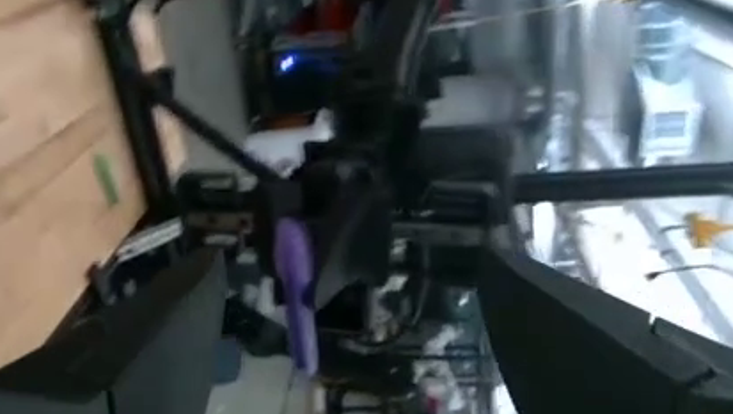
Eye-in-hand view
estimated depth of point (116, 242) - 77.8 centimetres
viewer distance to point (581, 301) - 8.5 centimetres
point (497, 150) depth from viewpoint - 39.5 centimetres
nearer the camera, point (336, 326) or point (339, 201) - Point (339, 201)
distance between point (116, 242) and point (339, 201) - 58.4 centimetres
